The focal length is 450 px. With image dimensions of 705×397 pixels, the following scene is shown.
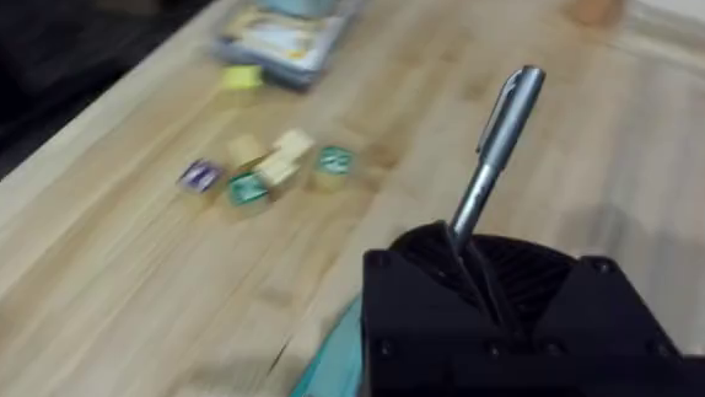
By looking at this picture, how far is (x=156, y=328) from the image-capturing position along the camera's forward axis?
0.384 metres

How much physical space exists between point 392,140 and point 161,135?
24.4cm

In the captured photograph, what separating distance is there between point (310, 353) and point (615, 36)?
572mm

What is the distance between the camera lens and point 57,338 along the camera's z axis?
37.5 cm

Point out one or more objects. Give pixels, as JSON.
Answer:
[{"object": "pen", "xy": [495, 146]}]

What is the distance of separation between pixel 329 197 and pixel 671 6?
572 mm

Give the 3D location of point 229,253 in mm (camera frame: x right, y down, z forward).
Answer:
(-115, 52, 418)

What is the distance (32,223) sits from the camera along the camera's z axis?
1.367 ft

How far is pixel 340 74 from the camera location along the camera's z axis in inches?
20.68

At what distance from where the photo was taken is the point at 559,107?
53.5cm

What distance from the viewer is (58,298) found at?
38.9cm

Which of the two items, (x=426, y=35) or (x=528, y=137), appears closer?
(x=528, y=137)

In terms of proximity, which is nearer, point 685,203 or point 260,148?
point 260,148

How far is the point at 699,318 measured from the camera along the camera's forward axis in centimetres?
43.3

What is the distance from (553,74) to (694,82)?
0.195m

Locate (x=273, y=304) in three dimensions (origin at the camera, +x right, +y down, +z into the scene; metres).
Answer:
(-0.071, 0.095, 0.401)

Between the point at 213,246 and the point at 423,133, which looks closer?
the point at 213,246

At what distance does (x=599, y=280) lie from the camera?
5.69 inches
